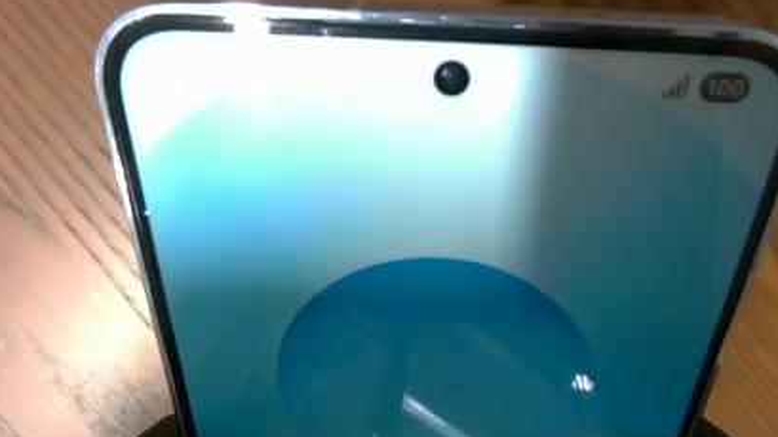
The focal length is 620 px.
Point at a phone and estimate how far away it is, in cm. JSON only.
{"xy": [449, 194], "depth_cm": 6.9}
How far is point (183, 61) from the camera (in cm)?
6.3
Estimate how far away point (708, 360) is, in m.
0.079
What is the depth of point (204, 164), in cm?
6.9
